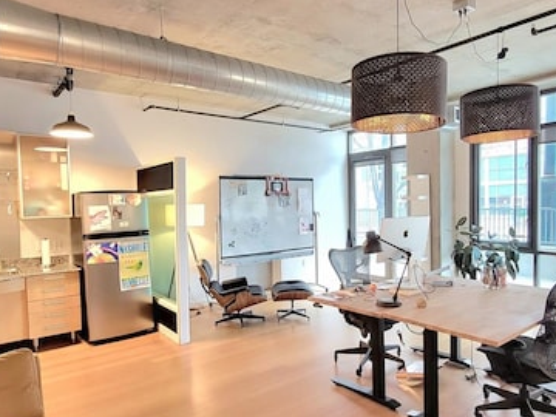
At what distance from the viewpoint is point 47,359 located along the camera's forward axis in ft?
14.3

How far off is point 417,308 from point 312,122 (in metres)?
4.98

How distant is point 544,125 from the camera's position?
518cm

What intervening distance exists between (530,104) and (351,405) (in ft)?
8.37

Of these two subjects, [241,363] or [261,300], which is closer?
[241,363]

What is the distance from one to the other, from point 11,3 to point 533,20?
3949mm

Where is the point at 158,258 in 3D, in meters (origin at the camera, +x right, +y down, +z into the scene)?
(-1.58, 0.68, 5.58)

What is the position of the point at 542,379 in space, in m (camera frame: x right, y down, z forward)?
(1.69, 1.09, 2.47)

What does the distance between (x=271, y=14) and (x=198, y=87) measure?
884 mm

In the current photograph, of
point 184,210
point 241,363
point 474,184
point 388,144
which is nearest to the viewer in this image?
point 241,363

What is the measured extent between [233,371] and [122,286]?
1881mm

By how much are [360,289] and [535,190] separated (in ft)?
11.1

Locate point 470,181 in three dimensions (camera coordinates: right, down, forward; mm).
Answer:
(2852, -393, 5868)

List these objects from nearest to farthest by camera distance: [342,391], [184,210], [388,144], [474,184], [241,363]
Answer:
[342,391] < [241,363] < [184,210] < [474,184] < [388,144]

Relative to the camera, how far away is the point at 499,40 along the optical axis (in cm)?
390

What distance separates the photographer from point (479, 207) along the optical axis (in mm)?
5867

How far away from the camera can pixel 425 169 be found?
599 cm

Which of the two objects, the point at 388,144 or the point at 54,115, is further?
the point at 388,144

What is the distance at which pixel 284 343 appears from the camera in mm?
4483

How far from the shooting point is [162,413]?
311 centimetres

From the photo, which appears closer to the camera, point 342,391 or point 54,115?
point 342,391

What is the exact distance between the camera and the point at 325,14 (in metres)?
3.35

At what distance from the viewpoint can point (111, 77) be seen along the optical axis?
4.94 metres
